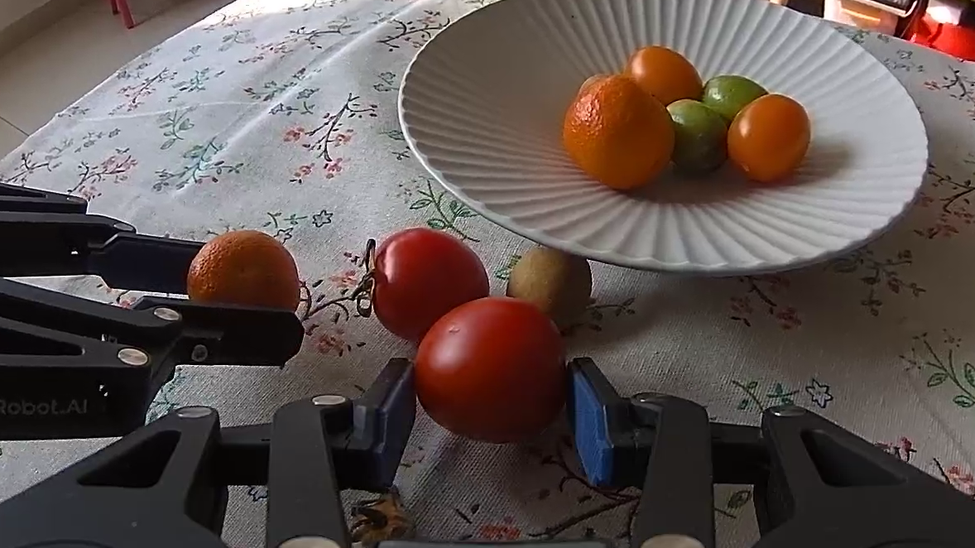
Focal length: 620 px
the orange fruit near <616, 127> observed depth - 210 millimeters
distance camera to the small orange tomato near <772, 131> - 201 millimeters
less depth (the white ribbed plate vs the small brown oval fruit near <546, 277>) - the small brown oval fruit
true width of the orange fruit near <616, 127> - 40 millimeters
